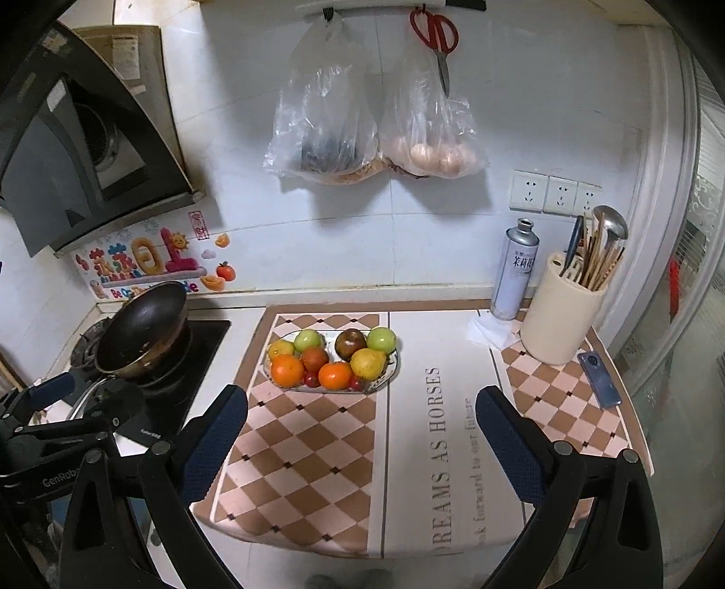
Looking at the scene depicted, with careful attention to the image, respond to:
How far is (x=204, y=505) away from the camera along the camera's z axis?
1.112ft

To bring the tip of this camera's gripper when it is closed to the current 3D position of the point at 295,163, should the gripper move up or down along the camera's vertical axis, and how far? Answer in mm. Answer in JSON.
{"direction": "up", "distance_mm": 257}

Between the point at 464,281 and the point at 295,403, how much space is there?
1.588 feet

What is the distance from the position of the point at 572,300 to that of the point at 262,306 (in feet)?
2.418

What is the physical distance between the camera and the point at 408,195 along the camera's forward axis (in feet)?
1.739

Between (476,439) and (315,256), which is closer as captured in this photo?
(476,439)

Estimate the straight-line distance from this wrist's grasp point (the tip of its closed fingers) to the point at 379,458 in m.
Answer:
0.352

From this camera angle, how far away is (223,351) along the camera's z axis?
0.624 metres

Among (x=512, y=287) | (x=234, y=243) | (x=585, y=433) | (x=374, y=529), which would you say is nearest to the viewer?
(x=374, y=529)

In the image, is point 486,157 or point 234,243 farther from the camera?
point 234,243

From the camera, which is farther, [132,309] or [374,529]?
[132,309]

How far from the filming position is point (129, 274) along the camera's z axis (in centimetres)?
70.7

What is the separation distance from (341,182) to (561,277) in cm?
44.2

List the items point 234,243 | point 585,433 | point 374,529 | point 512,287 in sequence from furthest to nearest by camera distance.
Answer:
point 234,243, point 512,287, point 585,433, point 374,529

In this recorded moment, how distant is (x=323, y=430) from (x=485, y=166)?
1.761ft

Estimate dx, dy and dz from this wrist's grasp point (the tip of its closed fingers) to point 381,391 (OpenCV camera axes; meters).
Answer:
(0.039, 0.121, 0.383)

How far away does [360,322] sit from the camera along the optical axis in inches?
26.01

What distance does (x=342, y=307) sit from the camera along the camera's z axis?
0.704 m

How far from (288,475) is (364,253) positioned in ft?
1.591

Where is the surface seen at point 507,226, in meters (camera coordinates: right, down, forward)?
(0.331, -0.183, 0.550)

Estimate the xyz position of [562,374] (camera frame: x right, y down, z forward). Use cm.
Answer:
(43.4, 14.2, 47.3)

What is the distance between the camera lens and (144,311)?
0.608m

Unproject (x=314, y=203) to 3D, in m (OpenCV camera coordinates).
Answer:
(-0.096, -0.220, 0.554)

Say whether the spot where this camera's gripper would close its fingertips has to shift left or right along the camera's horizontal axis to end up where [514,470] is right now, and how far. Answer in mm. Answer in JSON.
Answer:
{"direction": "right", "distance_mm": 51}

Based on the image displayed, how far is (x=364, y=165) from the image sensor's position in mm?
440

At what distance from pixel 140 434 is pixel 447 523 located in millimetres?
636

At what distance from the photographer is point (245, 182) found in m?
0.522
